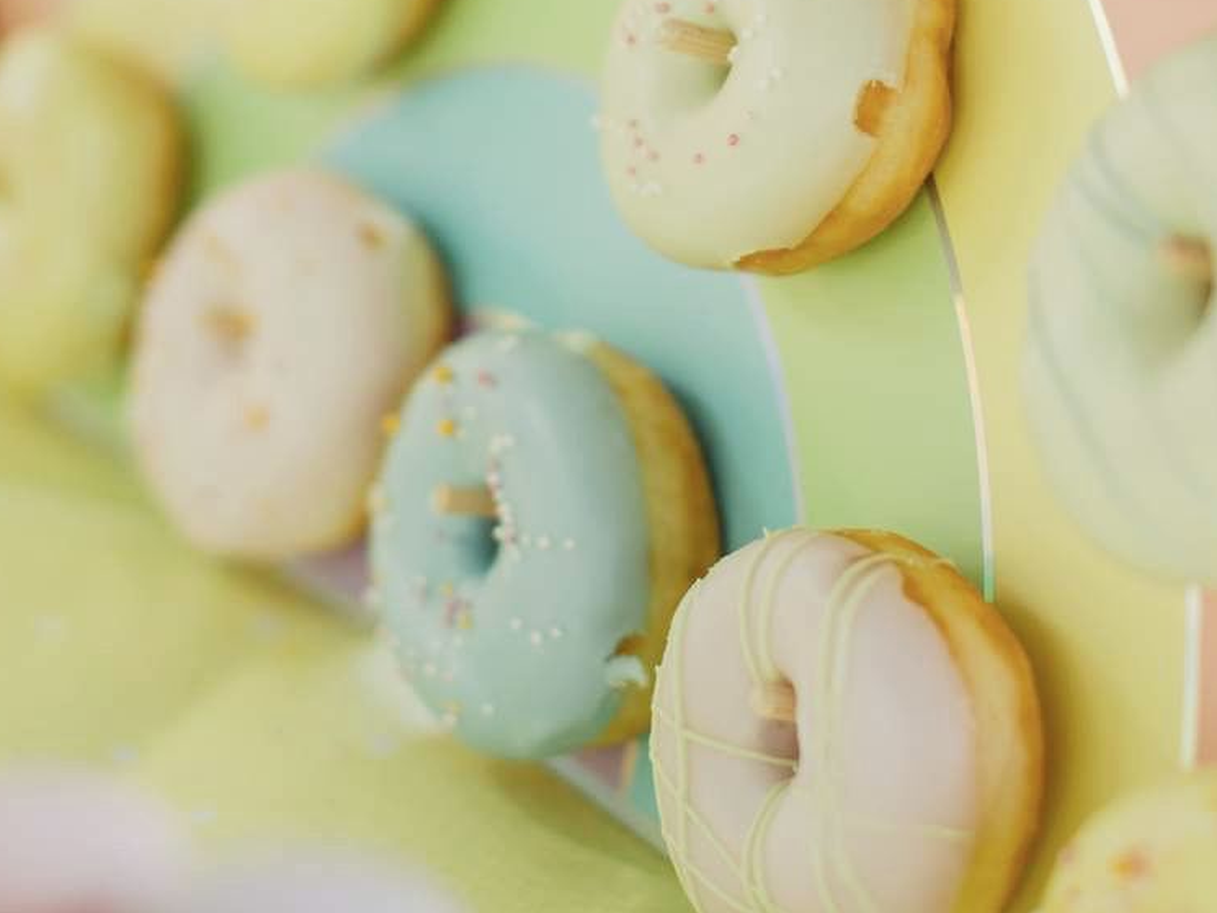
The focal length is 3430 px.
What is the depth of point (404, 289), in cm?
69.6
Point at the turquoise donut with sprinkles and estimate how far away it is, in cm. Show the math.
Pixel: (538, 541)
Edge pixels: (523, 758), (548, 332)
Size in the image = sqrt((548 - 523)**2 + (758 - 332)**2) = 427 px
Physical size ~ 7.6 cm
Depth = focal length * physical size / size in the image = 3430 * 7.6 / 427 = 61.0 cm
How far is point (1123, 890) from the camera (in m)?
0.507
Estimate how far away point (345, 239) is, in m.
0.698
